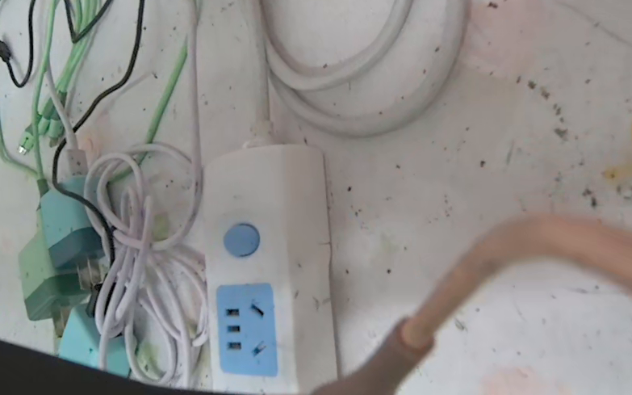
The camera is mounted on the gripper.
Question: Estimate the distance that separates the point at (587, 124) and the green charger @ (41, 276).
Answer: approx. 32.0 centimeters

Question: Estimate the real-world distance between the point at (199, 127) and the point at (224, 315).
Answer: approx. 10.5 centimeters

Question: What's the distance to the green charger @ (41, 276) from the camera position?
Answer: approx. 34.6 centimeters

Question: Can you tell how far the point at (226, 313) is from the camera?
Answer: approx. 23.3 centimeters

Question: How far from the camera would you say the point at (199, 127) is?
Answer: approx. 29.3 centimeters

